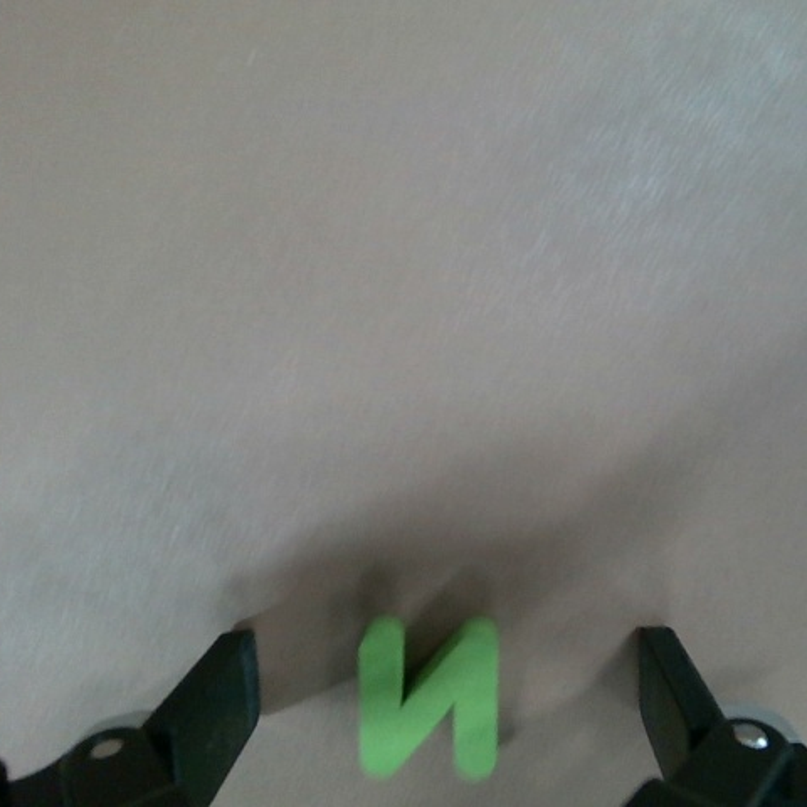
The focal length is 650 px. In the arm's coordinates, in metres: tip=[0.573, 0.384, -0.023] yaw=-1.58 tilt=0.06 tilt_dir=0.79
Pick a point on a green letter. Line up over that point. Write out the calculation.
Green letter: at (458, 681)
Going straight down, the gripper lands at: (446, 642)
Gap right in the picture ≈ 0.005 m
Gap up in the picture ≈ 0.002 m
Picture right, in the arm's axes = (cos(yaw), sin(yaw)) = (cos(-1.58), sin(-1.58)) = (-0.009, -1.000)
Picture up, in the arm's axes = (-sin(yaw), cos(yaw)) = (1.000, -0.009)
Move = gap right × picture right + gap up × picture up = 0.005 × (-0.009, -1.000) + 0.002 × (1.000, -0.009) = (0.002, -0.005) m
New position = tip + move = (0.573, 0.384) + (0.002, -0.005) = (0.575, 0.379) m
Distance to move = √(0.002² + (-0.005)²) = 0.005 m
Already lined up (within 0.02 m)? 0.005 < 0.02, so yes
